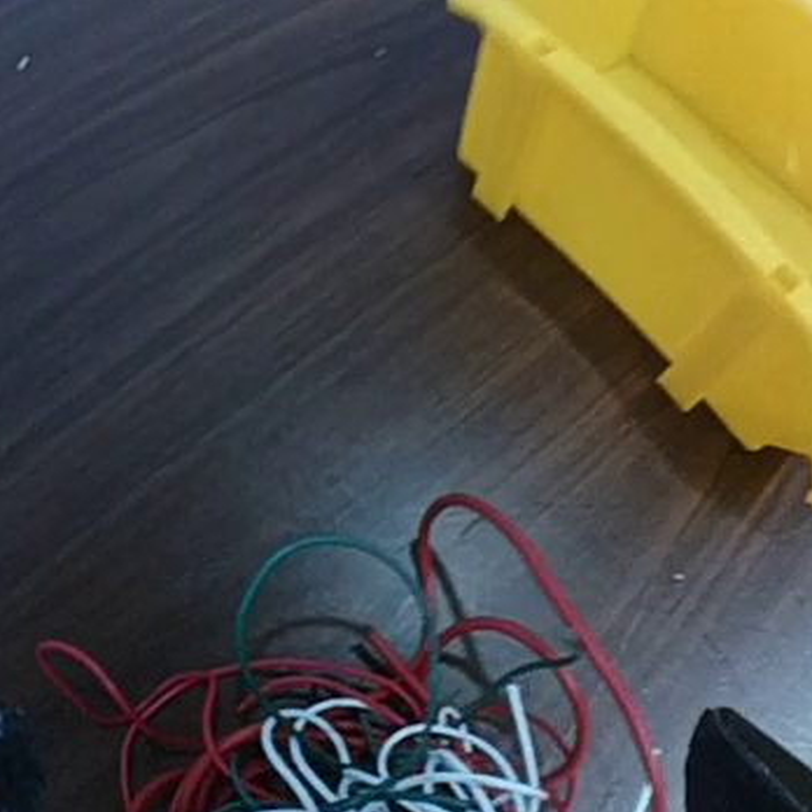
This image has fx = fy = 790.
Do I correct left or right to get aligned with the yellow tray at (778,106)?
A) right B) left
A) right
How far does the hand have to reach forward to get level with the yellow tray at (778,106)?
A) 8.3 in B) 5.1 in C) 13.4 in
A) 8.3 in
